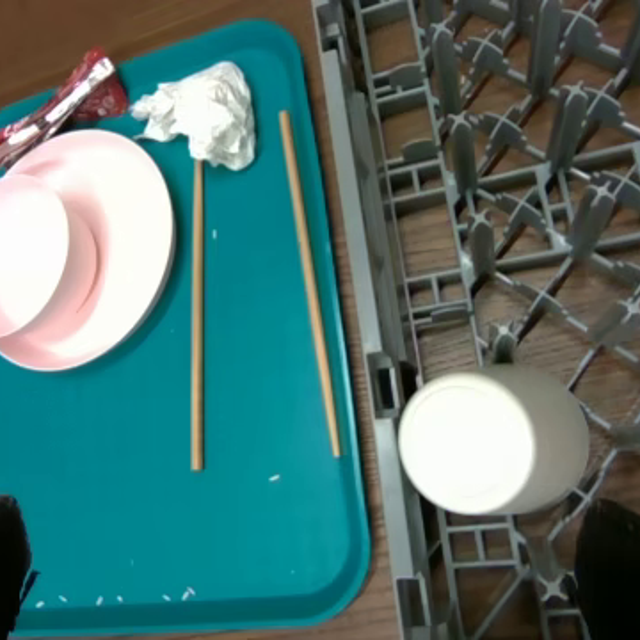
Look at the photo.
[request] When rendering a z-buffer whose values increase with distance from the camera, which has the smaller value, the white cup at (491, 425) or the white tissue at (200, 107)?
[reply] the white cup
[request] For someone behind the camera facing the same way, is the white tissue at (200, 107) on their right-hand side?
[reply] no
